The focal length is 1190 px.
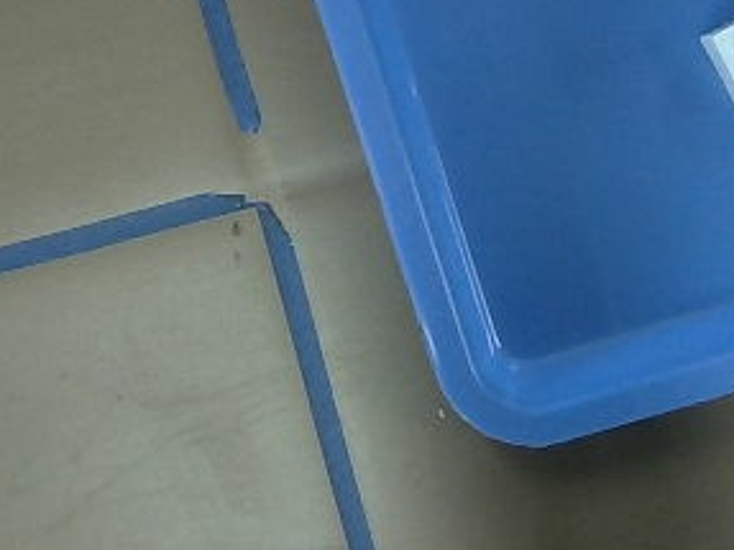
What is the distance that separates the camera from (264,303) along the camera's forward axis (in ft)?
1.534

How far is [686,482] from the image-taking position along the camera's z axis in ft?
1.549

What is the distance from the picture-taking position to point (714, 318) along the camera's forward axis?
45.6 centimetres

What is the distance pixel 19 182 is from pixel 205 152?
0.242 feet

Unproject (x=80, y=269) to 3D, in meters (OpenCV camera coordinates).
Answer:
(-0.112, -0.002, 0.469)

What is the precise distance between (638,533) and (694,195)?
5.38 inches

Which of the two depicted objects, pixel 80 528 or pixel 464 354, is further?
pixel 80 528

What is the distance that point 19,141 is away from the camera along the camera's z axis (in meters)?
0.461

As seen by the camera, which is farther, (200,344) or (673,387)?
(200,344)

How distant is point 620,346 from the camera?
0.460 m

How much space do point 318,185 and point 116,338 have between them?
10.0 centimetres

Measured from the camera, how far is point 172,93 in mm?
455

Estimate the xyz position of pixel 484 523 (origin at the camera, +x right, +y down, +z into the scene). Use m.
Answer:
(0.047, 0.099, 0.479)

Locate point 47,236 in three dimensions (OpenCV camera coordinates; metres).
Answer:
(-0.124, -0.015, 0.467)

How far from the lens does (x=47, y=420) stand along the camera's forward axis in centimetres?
48.0

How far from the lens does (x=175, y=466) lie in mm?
481

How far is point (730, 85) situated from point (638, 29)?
4.0 centimetres

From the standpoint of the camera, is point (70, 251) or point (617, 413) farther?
point (70, 251)

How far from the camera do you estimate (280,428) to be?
0.476 meters

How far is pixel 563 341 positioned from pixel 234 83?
16.2cm

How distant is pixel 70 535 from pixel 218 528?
6.0 cm
